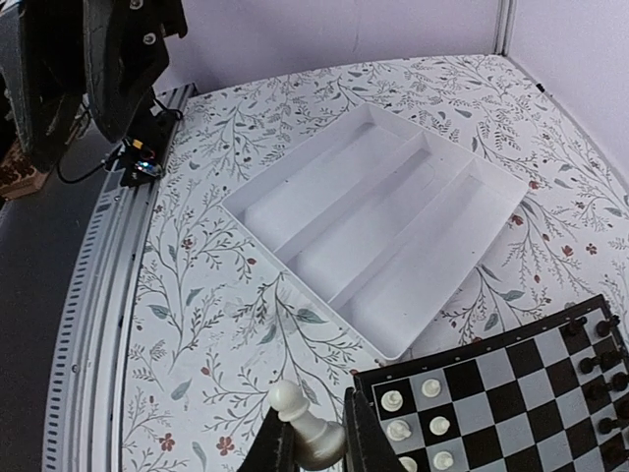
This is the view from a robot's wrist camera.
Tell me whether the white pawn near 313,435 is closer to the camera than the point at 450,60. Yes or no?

Yes.

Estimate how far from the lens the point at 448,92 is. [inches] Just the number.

20.5

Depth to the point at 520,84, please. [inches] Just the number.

20.8

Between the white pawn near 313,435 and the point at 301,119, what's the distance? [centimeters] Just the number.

50.8

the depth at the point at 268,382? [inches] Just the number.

11.5

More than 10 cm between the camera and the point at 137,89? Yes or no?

Yes.

